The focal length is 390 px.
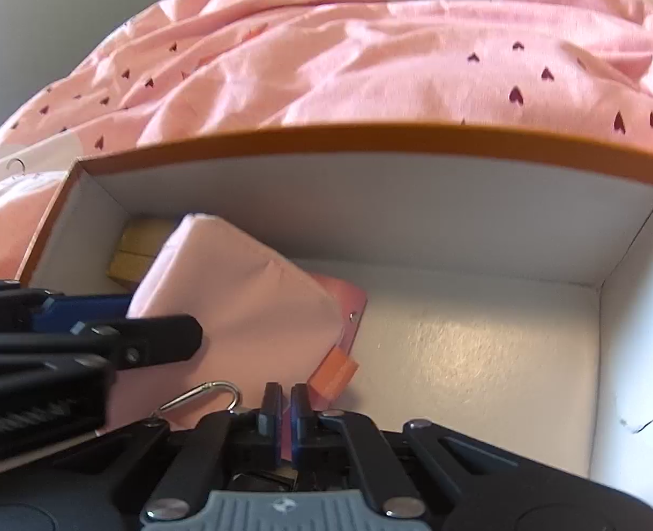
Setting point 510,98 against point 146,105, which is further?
point 146,105

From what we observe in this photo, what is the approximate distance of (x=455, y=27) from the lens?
290 mm

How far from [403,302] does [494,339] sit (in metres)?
0.06

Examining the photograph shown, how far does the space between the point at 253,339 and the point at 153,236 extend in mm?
104

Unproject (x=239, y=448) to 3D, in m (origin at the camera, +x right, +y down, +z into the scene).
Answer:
(-0.020, 0.043, 0.086)

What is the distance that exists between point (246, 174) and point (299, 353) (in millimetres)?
86

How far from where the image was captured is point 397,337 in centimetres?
22.1

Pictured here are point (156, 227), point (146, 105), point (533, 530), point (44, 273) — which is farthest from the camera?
point (146, 105)

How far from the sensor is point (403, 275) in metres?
0.24

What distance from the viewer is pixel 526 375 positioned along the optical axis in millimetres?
193

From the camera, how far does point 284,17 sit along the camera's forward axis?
40.2cm

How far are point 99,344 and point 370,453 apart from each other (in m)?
0.08

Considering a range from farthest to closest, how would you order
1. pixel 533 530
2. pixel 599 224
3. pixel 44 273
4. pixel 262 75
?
1. pixel 262 75
2. pixel 44 273
3. pixel 599 224
4. pixel 533 530

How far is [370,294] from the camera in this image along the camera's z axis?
236 mm

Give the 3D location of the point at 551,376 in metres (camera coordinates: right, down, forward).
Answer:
(0.124, 0.057, 0.189)

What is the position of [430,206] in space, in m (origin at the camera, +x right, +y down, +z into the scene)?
(0.048, -0.027, 0.179)

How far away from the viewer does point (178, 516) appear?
0.05 m

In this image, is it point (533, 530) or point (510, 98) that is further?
point (510, 98)

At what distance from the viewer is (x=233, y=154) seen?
17.2 cm

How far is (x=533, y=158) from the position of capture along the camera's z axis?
0.14 meters

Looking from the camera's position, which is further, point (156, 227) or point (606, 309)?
point (156, 227)

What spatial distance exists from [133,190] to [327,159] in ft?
0.40

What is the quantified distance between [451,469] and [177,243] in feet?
0.42
